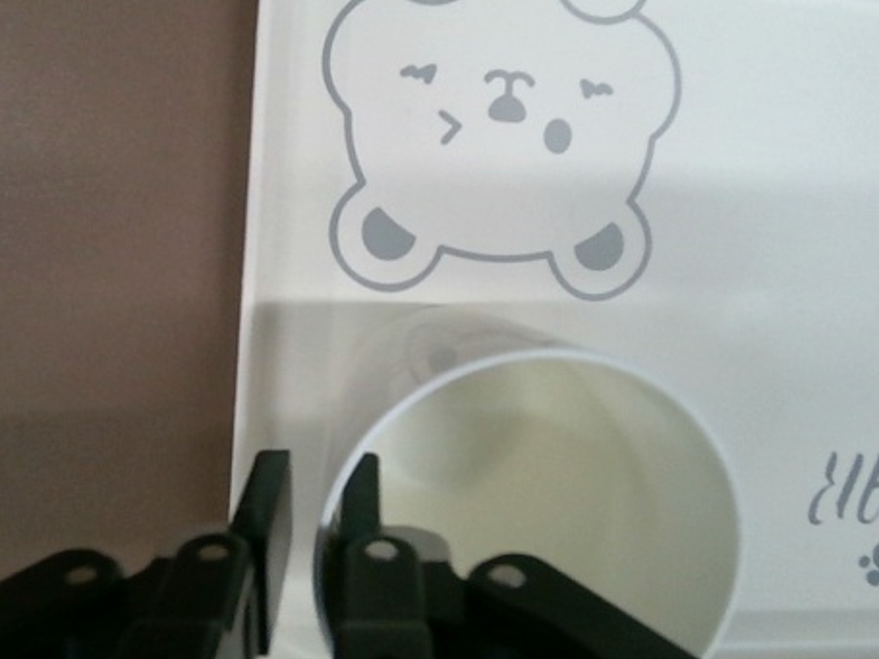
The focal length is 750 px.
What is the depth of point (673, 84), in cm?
21.5
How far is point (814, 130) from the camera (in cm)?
22.3
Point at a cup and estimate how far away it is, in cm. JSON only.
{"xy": [520, 443], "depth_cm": 20.9}
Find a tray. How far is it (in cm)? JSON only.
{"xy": [713, 184], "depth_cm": 22.0}
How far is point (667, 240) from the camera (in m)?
0.219
